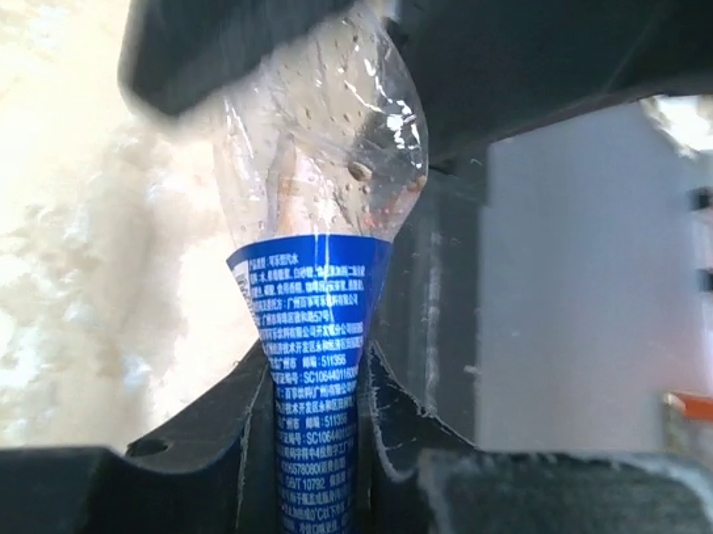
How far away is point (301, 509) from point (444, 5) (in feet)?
0.41

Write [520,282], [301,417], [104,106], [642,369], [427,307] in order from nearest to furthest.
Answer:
1. [301,417]
2. [104,106]
3. [427,307]
4. [520,282]
5. [642,369]

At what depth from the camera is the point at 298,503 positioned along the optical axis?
0.10 meters

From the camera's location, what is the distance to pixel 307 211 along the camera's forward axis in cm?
10.2

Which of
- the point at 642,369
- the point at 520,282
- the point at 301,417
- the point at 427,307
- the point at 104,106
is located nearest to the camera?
the point at 301,417

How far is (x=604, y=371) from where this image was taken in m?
0.49

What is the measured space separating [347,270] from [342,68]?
44mm

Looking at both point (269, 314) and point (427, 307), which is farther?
point (427, 307)

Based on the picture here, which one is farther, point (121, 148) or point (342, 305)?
point (121, 148)

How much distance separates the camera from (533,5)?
4.79 inches

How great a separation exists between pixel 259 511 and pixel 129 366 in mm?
210

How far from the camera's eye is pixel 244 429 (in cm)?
8.3

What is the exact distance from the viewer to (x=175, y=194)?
0.31m

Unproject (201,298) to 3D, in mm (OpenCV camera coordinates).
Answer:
(-92, 19, 304)

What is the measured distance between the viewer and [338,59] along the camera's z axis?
0.363 feet

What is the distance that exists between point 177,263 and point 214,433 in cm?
23.7

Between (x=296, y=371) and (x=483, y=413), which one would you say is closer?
(x=296, y=371)

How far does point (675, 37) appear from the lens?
11.1 cm

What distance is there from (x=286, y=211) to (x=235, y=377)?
0.120 feet

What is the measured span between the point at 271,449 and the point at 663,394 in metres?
0.57

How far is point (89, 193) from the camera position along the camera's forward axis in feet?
0.92

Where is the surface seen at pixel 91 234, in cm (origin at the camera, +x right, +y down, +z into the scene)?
(-14.6, -1.8, 27.8)

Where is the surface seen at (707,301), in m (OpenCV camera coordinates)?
(0.441, 0.043, 0.643)
